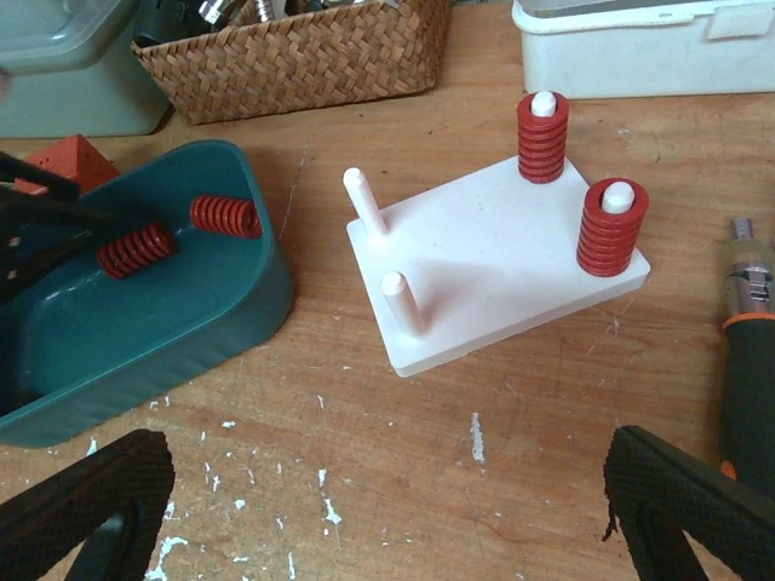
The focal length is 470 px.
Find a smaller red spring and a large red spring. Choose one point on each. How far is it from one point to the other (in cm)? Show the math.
Smaller red spring: pixel (222, 214), depth ≈ 35.6 cm
Large red spring: pixel (541, 136), depth ≈ 28.1 cm
Offset across the image ≈ 22.0 cm
Depth offset = 35.6 - 28.1 = 7.5 cm
Straight-line distance = sqrt(offset across the image^2 + depth offset^2) = sqrt(22.0^2 + 7.5^2) = 23.2 cm
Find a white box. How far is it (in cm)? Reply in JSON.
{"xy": [593, 51], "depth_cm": 32.0}
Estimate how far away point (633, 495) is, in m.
0.084
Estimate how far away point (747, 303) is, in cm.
23.9
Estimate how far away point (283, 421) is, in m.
0.290
